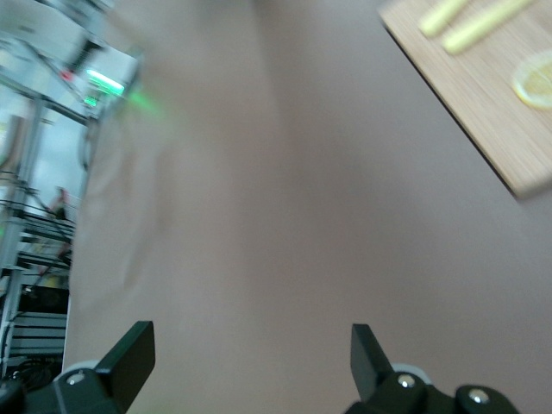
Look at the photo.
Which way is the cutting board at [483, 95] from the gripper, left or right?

right

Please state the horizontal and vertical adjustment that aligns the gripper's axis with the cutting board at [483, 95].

It's 24.0 centimeters right and 16.0 centimeters up in the gripper's frame.

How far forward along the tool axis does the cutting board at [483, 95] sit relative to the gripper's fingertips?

The cutting board at [483, 95]: 22.0 centimeters.

